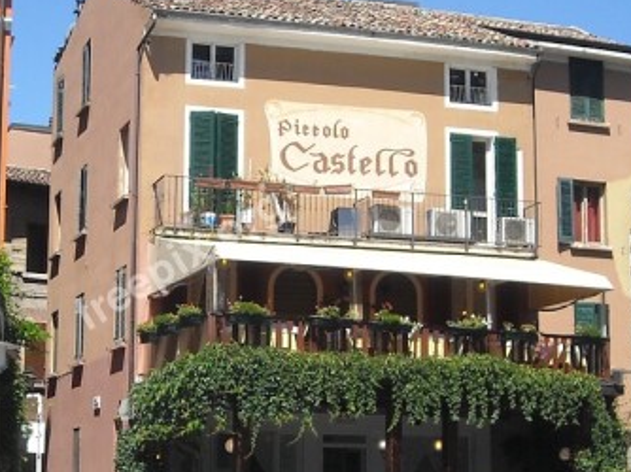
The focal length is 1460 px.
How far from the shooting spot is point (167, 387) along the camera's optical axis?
26824mm

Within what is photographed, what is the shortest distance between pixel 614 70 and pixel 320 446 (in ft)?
37.4

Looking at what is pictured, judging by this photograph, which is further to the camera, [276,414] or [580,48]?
[580,48]

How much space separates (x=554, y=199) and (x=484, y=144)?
215cm

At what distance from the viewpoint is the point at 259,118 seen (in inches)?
1211

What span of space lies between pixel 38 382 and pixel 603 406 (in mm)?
15694

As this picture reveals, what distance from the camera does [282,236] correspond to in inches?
1151

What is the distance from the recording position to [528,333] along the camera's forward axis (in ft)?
97.2

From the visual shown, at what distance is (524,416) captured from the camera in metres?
29.4

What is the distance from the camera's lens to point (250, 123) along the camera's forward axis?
30719 mm

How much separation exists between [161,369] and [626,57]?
1377 cm

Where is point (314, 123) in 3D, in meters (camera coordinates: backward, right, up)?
(-31.16, -0.03, 2.37)

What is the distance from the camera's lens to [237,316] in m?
26.7

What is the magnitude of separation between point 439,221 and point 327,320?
4.31 m

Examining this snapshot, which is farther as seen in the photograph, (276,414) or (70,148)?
(70,148)

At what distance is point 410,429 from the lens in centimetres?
3171

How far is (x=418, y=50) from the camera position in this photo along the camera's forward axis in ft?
105

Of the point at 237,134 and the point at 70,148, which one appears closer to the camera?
the point at 237,134

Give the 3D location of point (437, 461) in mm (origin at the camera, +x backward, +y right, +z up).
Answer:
(-31623, 2646, -4904)

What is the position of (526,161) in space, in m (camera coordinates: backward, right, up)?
(-33.19, 4.71, 1.66)

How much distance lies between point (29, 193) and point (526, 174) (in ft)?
50.5
